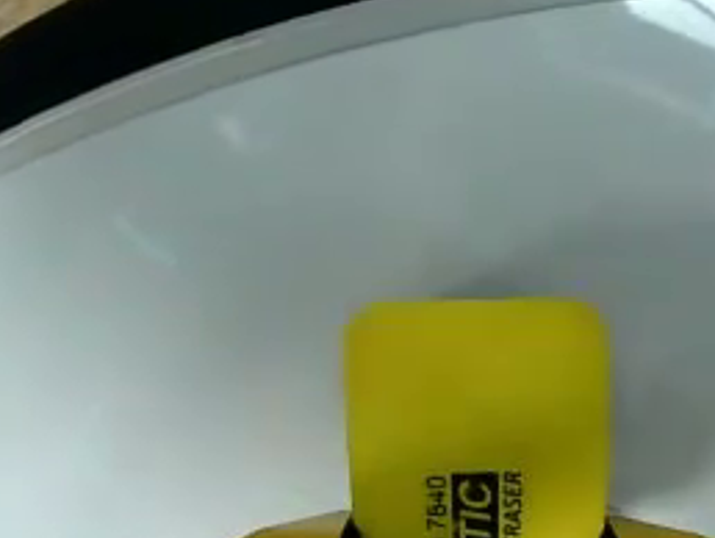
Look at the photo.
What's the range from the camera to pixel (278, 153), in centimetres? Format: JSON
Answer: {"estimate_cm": 15.7}
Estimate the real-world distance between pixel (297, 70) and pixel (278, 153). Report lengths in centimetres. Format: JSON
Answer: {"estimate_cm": 2.6}
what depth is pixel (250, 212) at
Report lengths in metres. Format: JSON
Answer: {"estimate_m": 0.154}
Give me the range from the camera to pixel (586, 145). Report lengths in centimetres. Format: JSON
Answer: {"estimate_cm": 14.3}
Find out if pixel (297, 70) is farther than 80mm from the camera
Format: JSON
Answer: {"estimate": true}
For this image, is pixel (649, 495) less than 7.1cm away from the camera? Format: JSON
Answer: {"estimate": false}
